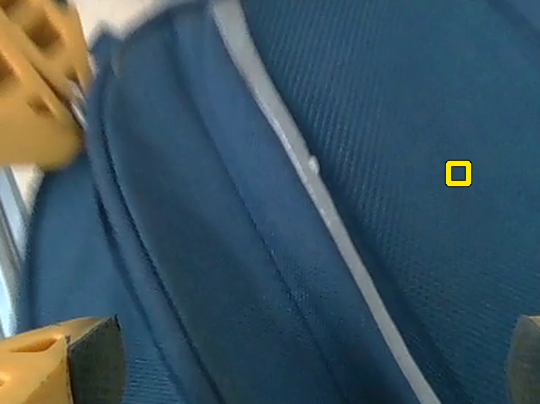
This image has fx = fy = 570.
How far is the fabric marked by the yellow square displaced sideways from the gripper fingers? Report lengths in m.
0.045 metres to the right

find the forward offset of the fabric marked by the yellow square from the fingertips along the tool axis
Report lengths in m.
0.089 metres

